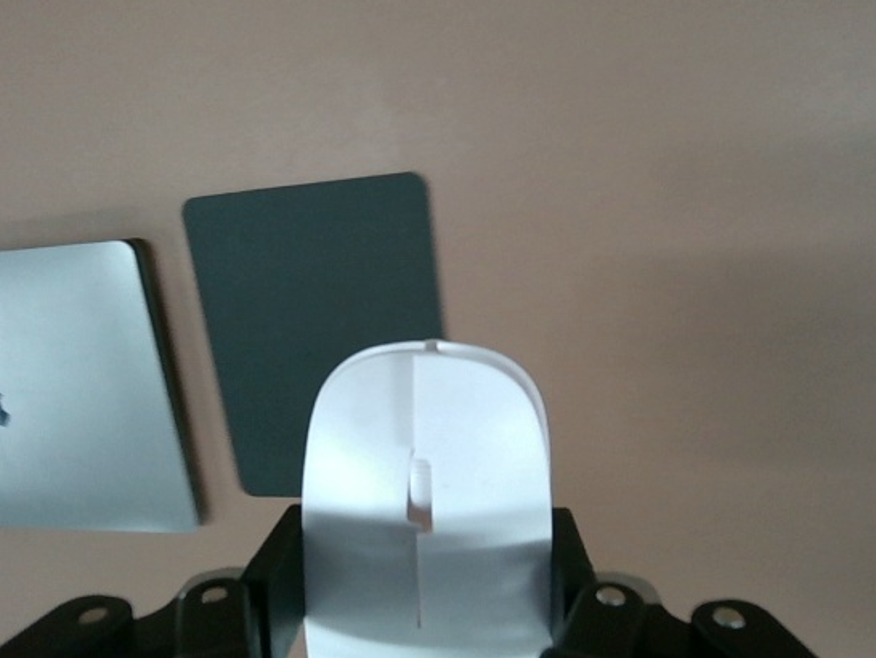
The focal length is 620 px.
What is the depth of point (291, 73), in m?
0.35
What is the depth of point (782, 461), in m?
0.36
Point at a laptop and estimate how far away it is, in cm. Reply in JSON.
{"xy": [64, 430], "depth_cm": 44.3}
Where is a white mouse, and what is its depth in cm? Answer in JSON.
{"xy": [427, 482], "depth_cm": 13.3}
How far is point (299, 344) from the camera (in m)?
0.40
